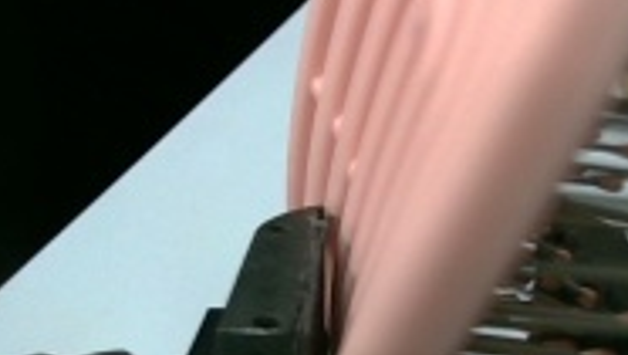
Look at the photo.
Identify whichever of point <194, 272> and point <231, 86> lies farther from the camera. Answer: point <231, 86>
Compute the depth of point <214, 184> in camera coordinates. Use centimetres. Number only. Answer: 45.6
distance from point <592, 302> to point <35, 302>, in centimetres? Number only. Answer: 45.5
